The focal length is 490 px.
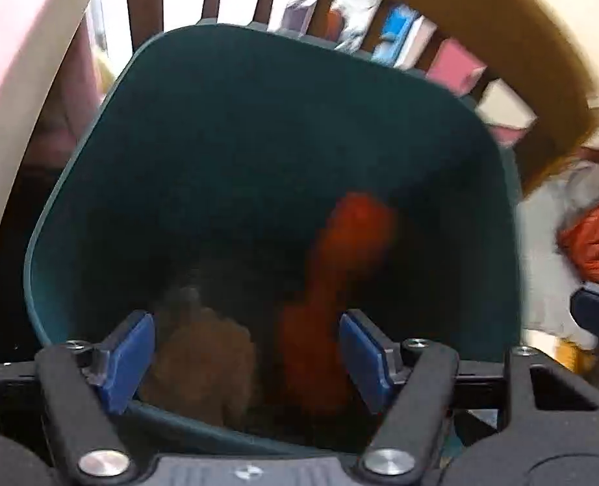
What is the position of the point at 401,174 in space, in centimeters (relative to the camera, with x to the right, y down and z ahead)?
(7.3, -4.8, 33.8)

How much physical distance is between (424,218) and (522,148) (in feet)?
0.353

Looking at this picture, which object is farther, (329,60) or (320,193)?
(320,193)

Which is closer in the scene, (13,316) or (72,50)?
(13,316)

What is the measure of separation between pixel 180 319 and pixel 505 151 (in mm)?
274

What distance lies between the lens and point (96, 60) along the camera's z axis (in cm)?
62.0

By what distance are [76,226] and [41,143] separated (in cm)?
62.9

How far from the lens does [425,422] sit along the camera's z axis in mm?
73

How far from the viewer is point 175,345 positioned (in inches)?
14.57

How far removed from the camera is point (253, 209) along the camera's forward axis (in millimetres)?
400

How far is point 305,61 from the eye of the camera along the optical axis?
0.285m

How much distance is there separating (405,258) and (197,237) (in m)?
0.177

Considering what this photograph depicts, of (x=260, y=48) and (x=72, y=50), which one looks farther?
(x=72, y=50)

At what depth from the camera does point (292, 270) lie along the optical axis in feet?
1.432

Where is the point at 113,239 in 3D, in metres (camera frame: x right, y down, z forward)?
(-0.108, -0.001, 0.268)

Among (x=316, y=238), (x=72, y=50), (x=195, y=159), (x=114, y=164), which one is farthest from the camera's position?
(x=72, y=50)

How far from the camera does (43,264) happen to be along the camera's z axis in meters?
0.182

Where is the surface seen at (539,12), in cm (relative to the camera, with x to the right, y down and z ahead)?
(17.7, -15.9, 28.8)

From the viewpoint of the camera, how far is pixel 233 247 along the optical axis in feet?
1.417

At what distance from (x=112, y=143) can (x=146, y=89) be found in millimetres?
41

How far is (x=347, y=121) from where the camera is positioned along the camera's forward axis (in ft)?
1.045

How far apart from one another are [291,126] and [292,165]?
38mm

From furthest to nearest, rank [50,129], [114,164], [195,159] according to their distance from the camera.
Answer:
[50,129] > [195,159] > [114,164]
